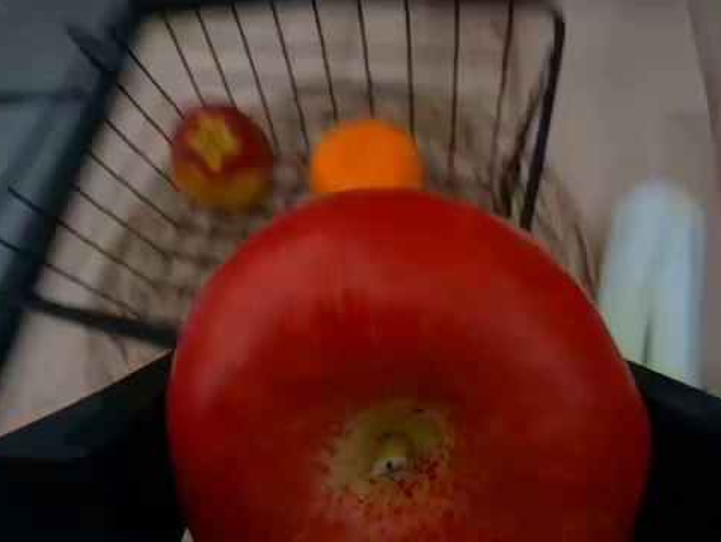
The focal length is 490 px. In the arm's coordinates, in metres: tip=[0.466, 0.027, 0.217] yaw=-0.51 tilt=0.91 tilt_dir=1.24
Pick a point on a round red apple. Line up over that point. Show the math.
Round red apple: at (406, 369)
Going straight down, the gripper lands at: (394, 360)
Offset right in the picture ≈ 0.008 m
Offset up in the picture ≈ -0.018 m
Picture right, in the arm's axes = (cos(yaw), sin(yaw)) = (cos(-0.51), sin(-0.51)) = (0.873, -0.488)
Picture up, in the arm's axes = (-sin(yaw), cos(yaw)) = (0.488, 0.873)
Move = offset right × picture right + offset up × picture up = 0.008 × (0.873, -0.488) + (-0.018) × (0.488, 0.873) = (-0.002, -0.020) m
Target = tip + move = (0.466, 0.027) + (-0.002, -0.020) = (0.464, 0.007) m
Distance to move = √((-0.002)² + (-0.020)²) = 0.02010 m
Already lined up (within 0.02 m)? 0.02010 ≥ 0.02, so no
